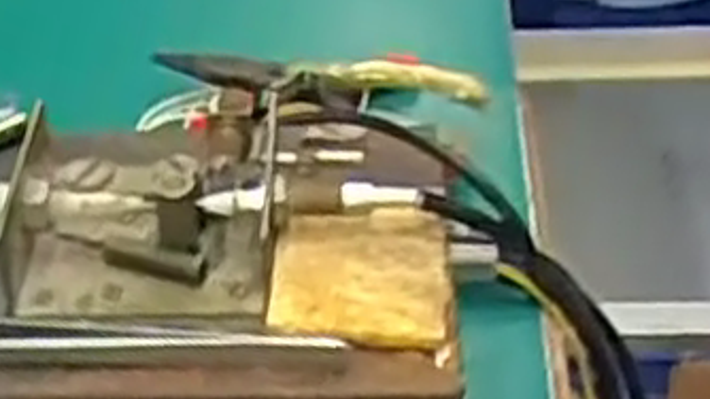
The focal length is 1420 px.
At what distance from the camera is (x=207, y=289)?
0.35 metres

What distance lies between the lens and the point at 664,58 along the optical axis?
1.34m

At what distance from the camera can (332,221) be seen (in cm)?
35.6

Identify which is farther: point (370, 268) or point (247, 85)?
point (247, 85)

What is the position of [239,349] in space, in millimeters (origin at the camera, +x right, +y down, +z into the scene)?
(-27, 34, 323)

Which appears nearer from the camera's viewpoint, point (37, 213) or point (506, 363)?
point (37, 213)

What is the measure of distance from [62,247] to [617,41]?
3.416ft

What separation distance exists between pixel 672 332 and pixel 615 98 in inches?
14.31

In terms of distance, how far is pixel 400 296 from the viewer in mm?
338

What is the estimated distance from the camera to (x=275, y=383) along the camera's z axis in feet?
1.05

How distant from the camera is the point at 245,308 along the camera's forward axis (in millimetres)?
339

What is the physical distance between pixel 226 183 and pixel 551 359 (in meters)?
0.14

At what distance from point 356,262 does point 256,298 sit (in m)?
0.03

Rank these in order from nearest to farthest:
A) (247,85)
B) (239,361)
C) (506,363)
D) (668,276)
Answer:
(239,361) < (506,363) < (247,85) < (668,276)

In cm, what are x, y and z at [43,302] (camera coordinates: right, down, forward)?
(-7.7, 2.5, 34.4)

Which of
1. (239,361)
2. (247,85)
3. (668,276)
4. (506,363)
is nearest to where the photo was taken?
(239,361)

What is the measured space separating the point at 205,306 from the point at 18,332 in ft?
0.15

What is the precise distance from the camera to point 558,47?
132.0 cm

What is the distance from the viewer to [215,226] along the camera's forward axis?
361 mm

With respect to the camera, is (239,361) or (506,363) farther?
(506,363)

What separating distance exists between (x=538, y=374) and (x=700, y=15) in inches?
39.06

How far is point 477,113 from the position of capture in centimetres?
51.8

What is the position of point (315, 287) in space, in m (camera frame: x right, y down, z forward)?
(-0.009, 0.021, 0.338)
